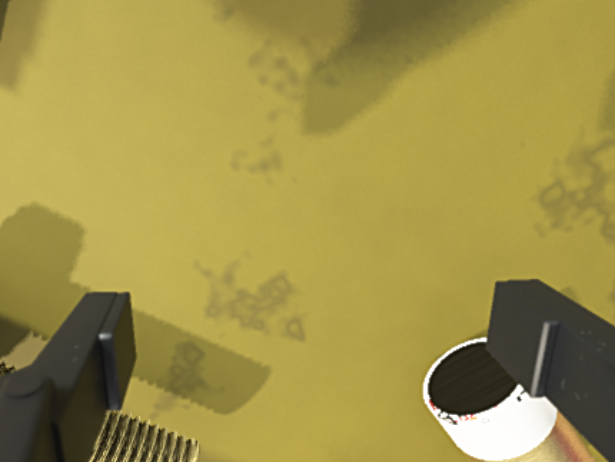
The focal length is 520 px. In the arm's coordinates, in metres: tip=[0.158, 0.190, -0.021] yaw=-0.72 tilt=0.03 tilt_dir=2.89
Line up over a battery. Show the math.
Battery: at (512, 434)
Spot straight below the gripper: (287, 228)
Offset right in the picture ≈ 0.061 m
Offset up in the picture ≈ -0.051 m
Picture right, in the arm's axes = (cos(yaw), sin(yaw)) = (cos(-0.72), sin(-0.72)) = (0.752, -0.659)
Picture up, in the arm's axes = (-sin(yaw), cos(yaw)) = (0.659, 0.752)
Move = offset right × picture right + offset up × picture up = 0.061 × (0.752, -0.659) + (-0.051) × (0.659, 0.752) = (0.012, -0.079) m
Goal = tip + move = (0.158, 0.190) + (0.012, -0.079) = (0.170, 0.111) m
Distance to move = √(0.012² + (-0.079)²) = 0.080 m
Lined up before the move (within 0.02 m)? 0.080 ≥ 0.02, so no
